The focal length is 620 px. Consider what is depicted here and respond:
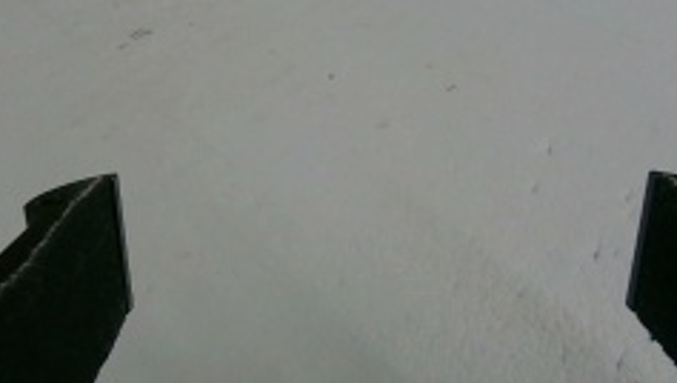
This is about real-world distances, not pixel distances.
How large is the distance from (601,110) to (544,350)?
0.330ft

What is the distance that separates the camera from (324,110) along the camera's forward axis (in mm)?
218

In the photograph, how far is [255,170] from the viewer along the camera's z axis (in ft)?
0.65

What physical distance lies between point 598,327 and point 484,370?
3.4 centimetres

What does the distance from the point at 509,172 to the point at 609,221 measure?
0.107 ft

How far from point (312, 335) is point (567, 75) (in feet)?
0.46

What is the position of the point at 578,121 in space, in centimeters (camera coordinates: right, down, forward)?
(8.2, -2.4, 21.6)

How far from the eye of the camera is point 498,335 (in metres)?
0.16

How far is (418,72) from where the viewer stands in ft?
0.76

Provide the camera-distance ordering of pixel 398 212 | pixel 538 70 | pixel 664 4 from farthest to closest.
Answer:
pixel 664 4 > pixel 538 70 > pixel 398 212

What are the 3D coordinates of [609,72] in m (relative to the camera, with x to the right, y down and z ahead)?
(0.101, -0.044, 0.234)

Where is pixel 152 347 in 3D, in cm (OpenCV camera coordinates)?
(-4.8, 4.0, 15.7)

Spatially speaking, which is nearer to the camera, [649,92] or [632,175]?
[632,175]

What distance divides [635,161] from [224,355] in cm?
14.3

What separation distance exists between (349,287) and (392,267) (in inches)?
0.55

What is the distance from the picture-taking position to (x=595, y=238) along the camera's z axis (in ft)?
0.60

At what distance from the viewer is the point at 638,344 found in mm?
160

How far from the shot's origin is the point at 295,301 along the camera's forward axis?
6.57 inches

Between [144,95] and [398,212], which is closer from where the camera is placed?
[398,212]

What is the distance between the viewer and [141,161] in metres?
0.20

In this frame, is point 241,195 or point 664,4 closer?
point 241,195

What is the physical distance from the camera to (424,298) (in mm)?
168

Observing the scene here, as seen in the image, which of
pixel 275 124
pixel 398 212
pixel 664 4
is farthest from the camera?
pixel 664 4
